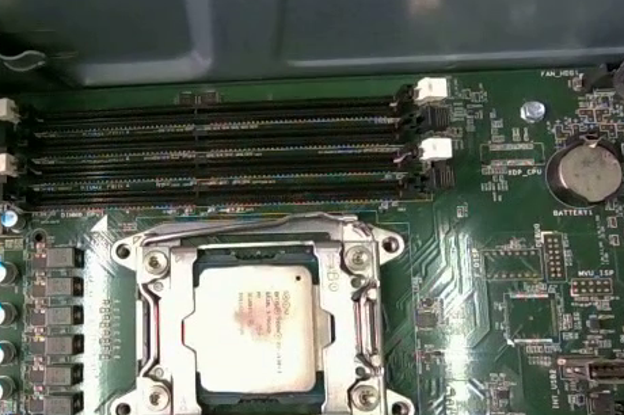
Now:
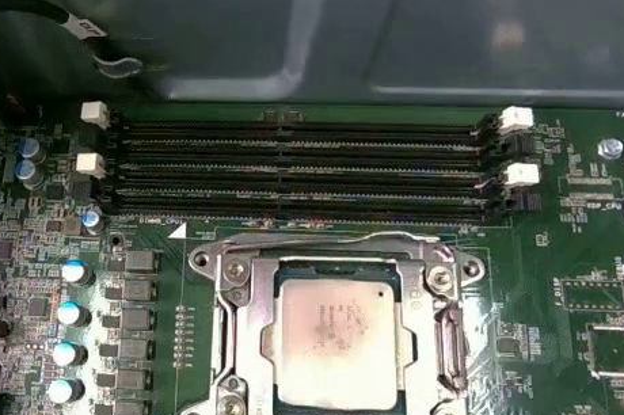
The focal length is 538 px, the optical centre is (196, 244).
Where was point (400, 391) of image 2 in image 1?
[319, 371]
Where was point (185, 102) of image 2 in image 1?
[101, 87]
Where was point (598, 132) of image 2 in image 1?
[522, 94]
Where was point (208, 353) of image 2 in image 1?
[133, 344]
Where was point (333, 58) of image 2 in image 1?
[238, 39]
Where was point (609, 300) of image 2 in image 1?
[527, 268]
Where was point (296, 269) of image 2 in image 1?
[216, 256]
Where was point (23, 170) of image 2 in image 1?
out of view
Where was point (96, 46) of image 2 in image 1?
out of view
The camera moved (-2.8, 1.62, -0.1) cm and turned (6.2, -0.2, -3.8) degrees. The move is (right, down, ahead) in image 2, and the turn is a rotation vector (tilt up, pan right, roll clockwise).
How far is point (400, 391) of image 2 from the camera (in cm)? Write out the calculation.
Same point in image 1: (319, 371)
Lens distortion: small
Corrected for the turn = (319, 371) rotated by (-6.2, 0.2, 3.8) degrees = (314, 443)
Disparity in x = 314 - 400 = -86 px
Pixels from centre = 314 - 196 = 118 px
Depth = (focal length * move right - pixels from centre * move ahead) / disparity = (538 * (-2.8) - 118 * (-0.1)) / (-86) = (-1506.4 - (-11.8)) / (-86) = -1494.6 / (-86) = 17.4 cm
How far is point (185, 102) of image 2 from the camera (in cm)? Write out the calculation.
Same point in image 1: (101, 87)
Lens distortion: small
Corrected for the turn = (101, 87) rotated by (-6.2, 0.2, 3.8) degrees = (114, 143)
Disparity in x = 114 - 185 = -71 px
Pixels from centre = 114 - 196 = -82 px
Depth = (focal length * move right - pixels from centre * move ahead) / disparity = (538 * (-2.8) - (-82) * (-0.1)) / (-71) = (-1506.4 - 8.2) / (-71) = -1514.6 / (-71) = 21.3 cm
